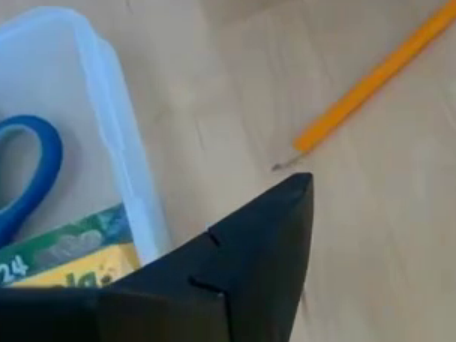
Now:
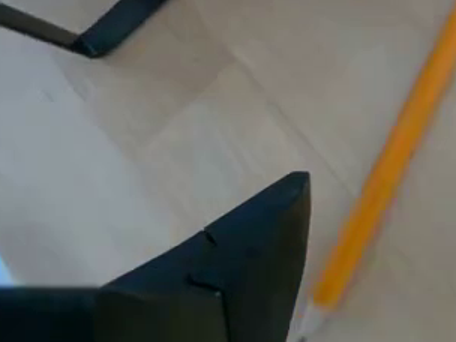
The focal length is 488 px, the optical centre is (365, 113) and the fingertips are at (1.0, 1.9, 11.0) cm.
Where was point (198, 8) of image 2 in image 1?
out of view
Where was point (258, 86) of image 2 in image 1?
[306, 15]
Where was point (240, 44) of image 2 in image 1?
out of view
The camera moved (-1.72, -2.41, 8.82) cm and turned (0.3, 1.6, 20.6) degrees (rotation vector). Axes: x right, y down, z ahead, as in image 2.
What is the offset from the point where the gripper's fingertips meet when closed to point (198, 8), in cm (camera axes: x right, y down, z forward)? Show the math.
Same point in image 1: out of view, so can't triangulate
Depth by eye ≈ 16.1 cm
Right of the camera = (x − centre x) × depth / focal length = (198 − 365) × 16.1 / 488 = -5.5 cm
Down from the camera = (y − centre y) × depth / focal length = (8 − 113) × 16.1 / 488 = -3.5 cm
From the fingertips = (right, down, depth) − fingertips = (-5.5, -3.5, 16.1) − (1.0, 1.9, 11.0) = (-6.5, -5.4, 5.1) cm
Between the fingers? no
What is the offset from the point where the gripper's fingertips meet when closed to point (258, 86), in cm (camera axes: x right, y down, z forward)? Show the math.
Same point in image 1: (306, 15)
Lens distortion: small
Corrected for the turn = (306, 15) rotated by (-0.3, -1.6, -20.6) degrees = (262, 47)
Disparity in y = 47 − 86 = -39 px
Pixels from centre = 47 − 113 = -66 px
Depth = (focal length × move down − pixels from centre × move ahead) / disparity = (488 × (-2.41) − (-66) × 8.82) / (-39) = (-1176.08 − (-582.12)) / (-39) = -593.96 / (-39) = 15.2 cm
Right of the camera = (x − centre x) × depth / focal length = (258 − 365) × 15.2 / 488 = -3.3 cm
Down from the camera = (y − centre y) × depth / focal length = (86 − 113) × 15.2 / 488 = -0.8 cm
From the fingertips = (right, down, depth) − fingertips = (-3.3, -0.8, 15.2) − (1.0, 1.9, 11.0) = (-4.3, -2.7, 4.2) cm
Between the fingers? no
